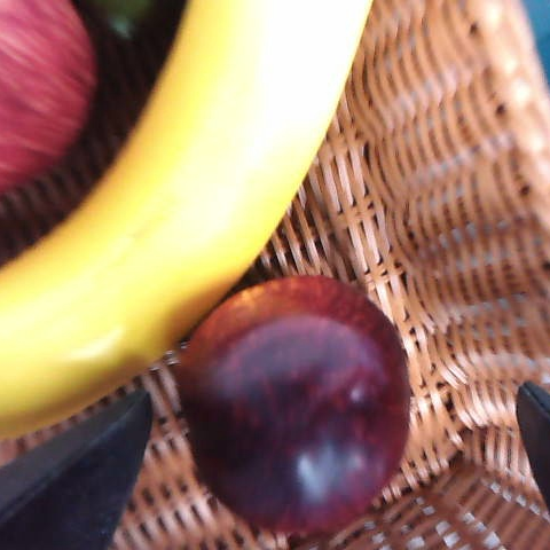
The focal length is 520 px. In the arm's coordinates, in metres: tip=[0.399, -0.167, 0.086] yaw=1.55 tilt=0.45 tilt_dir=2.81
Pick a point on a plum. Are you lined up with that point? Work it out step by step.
Plum: at (295, 401)
Spot straight below the gripper: (340, 400)
Offset right in the picture ~ -0.011 m
Offset up in the picture ~ 0.003 m
Picture right, in the arm's axes = (cos(yaw), sin(yaw)) = (cos(1.55), sin(1.55)) = (0.021, 1.000)
Picture up, in the arm's axes = (-sin(yaw), cos(yaw)) = (-1.000, 0.021)
Move = offset right * picture right + offset up * picture up = -0.011 * (0.021, 1.000) + 0.003 * (-1.000, 0.021) = (-0.003, -0.011) m
Target = tip + move = (0.399, -0.167) + (-0.003, -0.011) = (0.396, -0.178) m
Distance to move = sqrt((-0.003)**2 + (-0.011)**2) = 0.011 m
Lined up (within 0.02 m)? 0.011 < 0.02, so yes
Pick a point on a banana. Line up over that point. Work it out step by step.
Banana: at (169, 229)
Spot straight below the gripper: (340, 400)
Offset right in the picture ~ -0.040 m
Offset up in the picture ~ 0.040 m
Picture right, in the arm's axes = (cos(yaw), sin(yaw)) = (cos(1.55), sin(1.55)) = (0.021, 1.000)
Picture up, in the arm's axes = (-sin(yaw), cos(yaw)) = (-1.000, 0.021)
Move = offset right * picture right + offset up * picture up = -0.040 * (0.021, 1.000) + 0.040 * (-1.000, 0.021) = (-0.041, -0.039) m
Target = tip + move = (0.399, -0.167) + (-0.041, -0.039) = (0.358, -0.206) m
Distance to move = sqrt((-0.041)**2 + (-0.039)**2) = 0.057 m
Lined up already (within 0.02 m)? 0.057 >= 0.02, so no
